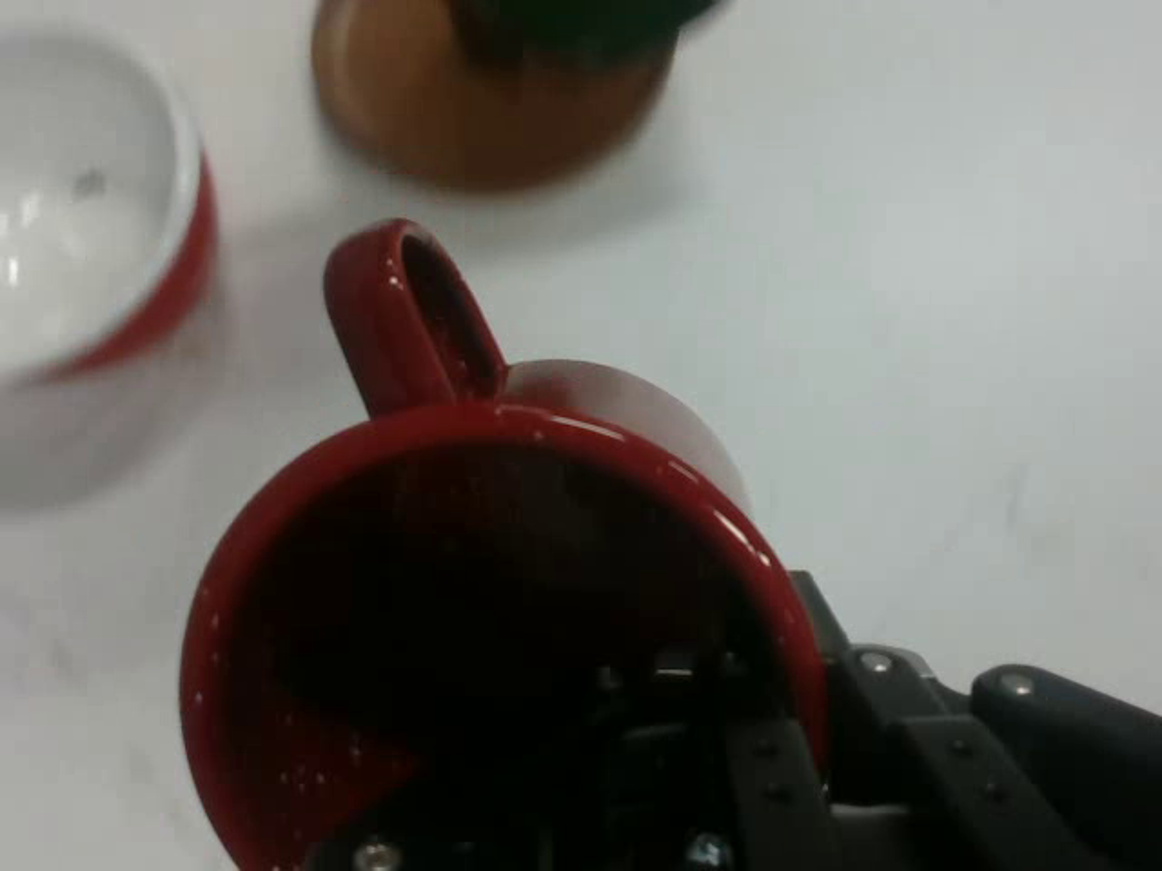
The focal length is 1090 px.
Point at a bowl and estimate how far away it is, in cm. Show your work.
Pixel: (91, 202)
Endpoints: (106, 40), (106, 362)
Size in the image = 362 − 40 = 322 px
Physical size ≈ 11.9 cm
Depth = focal length × physical size / size in the image = 1090 × 11.9 / 322 = 40.3 cm
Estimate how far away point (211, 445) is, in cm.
41.9
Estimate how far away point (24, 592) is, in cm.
41.6
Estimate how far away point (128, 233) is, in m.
0.43
